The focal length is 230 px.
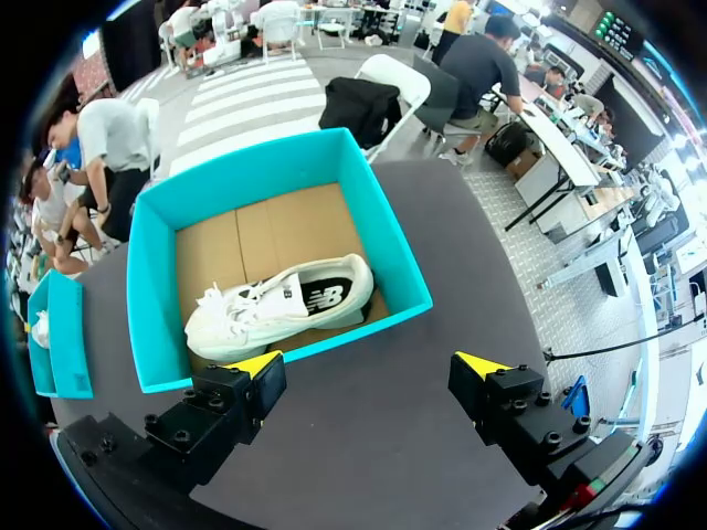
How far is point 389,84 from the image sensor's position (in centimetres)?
81.6

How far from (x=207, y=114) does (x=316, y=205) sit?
92.44 inches

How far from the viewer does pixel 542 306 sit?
137.9 cm

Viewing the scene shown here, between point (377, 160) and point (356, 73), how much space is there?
1.67 metres

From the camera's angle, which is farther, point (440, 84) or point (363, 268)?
point (440, 84)

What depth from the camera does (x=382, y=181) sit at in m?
0.47

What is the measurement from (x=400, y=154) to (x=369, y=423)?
1729 mm

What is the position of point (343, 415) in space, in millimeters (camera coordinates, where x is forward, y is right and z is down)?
(310, -40, 223)

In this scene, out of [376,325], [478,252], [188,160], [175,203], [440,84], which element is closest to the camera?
[376,325]

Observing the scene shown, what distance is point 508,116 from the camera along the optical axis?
6.579 feet

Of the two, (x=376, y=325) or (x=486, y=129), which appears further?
(x=486, y=129)

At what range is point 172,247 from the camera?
1.056ft

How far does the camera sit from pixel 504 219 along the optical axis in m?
1.57

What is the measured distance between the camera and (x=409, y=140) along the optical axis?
166.9 cm

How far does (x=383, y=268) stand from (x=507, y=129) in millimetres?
2185

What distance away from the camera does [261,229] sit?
379mm

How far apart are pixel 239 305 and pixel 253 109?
86.35 inches

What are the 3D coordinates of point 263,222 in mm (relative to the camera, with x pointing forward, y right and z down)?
(384, -191, -89)

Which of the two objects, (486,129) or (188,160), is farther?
(188,160)

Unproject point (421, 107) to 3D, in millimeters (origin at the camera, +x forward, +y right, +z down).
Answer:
(1031, 290, -909)

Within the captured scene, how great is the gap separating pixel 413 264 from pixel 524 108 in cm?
164.9

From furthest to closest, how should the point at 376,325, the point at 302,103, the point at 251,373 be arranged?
1. the point at 302,103
2. the point at 376,325
3. the point at 251,373

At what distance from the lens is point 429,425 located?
0.32 m
